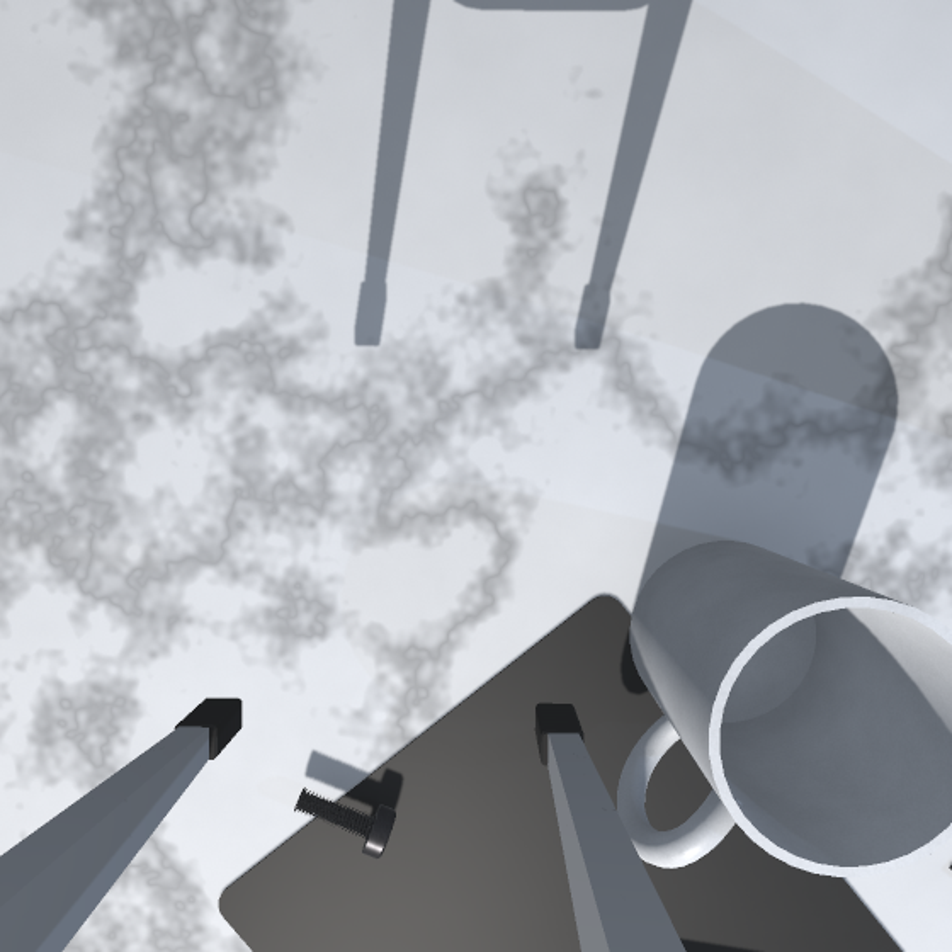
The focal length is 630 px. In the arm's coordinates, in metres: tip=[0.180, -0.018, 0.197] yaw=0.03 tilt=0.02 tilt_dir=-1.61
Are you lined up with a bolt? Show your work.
Bolt: pixel (352, 820)
Going straight down, the gripper lands at: (426, 603)
Gap right in the image ≈ -0.029 m
Gap up in the image ≈ -0.087 m
Image right, in the arm's axes = (cos(yaw), sin(yaw)) = (cos(0.03), sin(0.03)) = (1.000, 0.030)
Image up, in the arm's axes = (-sin(yaw), cos(yaw)) = (-0.030, 1.000)
Move = gap right * image right + gap up * image up = -0.029 * (1.000, 0.030) + (-0.087) * (-0.030, 1.000) = (-0.026, -0.088) m
Target = tip + move = (0.180, -0.018) + (-0.026, -0.088) = (0.154, -0.106) m
Length of the move = sqrt((-0.026)^2 + (-0.088)^2) = 0.092 m
Lined up (within 0.02 m)? 0.092 >= 0.02, so no
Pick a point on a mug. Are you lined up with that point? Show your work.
Mug: pixel (794, 714)
Going straight down, the gripper lands at: (426, 603)
Gap right in the image ≈ 0.149 m
Gap up in the image ≈ -0.038 m
Image right, in the arm's axes = (cos(yaw), sin(yaw)) = (cos(0.03), sin(0.03)) = (1.000, 0.030)
Image up, in the arm's axes = (-sin(yaw), cos(yaw)) = (-0.030, 1.000)
Move = gap right * image right + gap up * image up = 0.149 * (1.000, 0.030) + (-0.038) * (-0.030, 1.000) = (0.150, -0.034) m
Target = tip + move = (0.180, -0.018) + (0.150, -0.034) = (0.330, -0.052) m
Length of the move = sqrt(0.150^2 + (-0.034)^2) = 0.154 m
Lined up (within 0.02 m)? 0.154 >= 0.02, so no
